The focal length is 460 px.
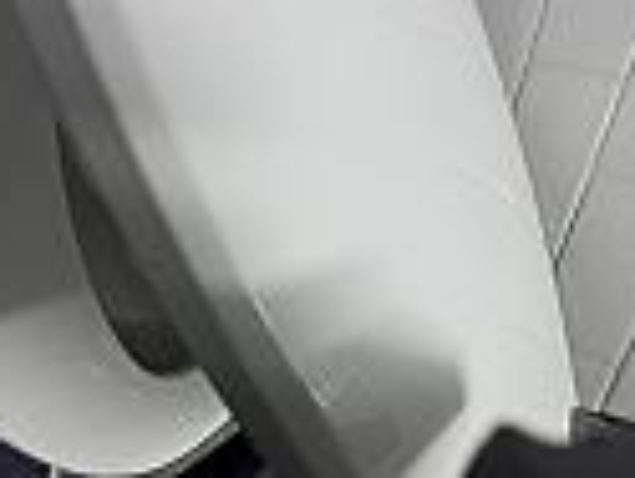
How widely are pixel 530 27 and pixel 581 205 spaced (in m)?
0.174

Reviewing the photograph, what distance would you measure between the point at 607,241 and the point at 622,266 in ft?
0.090

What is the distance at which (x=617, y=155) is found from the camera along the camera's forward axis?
0.398 m

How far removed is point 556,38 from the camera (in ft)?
1.330

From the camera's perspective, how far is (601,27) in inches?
15.24

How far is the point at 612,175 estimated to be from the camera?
40.3cm

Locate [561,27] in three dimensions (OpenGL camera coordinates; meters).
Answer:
(0.221, 0.192, -0.402)

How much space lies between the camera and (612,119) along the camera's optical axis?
1.298ft

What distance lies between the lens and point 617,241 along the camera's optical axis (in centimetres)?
40.9

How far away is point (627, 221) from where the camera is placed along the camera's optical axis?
401 millimetres

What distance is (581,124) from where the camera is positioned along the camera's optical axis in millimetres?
409

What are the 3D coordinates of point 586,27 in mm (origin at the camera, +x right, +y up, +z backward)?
(240, 188, -393)

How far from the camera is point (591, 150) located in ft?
1.339

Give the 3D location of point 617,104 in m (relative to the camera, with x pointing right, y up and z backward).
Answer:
(0.268, 0.121, -0.391)
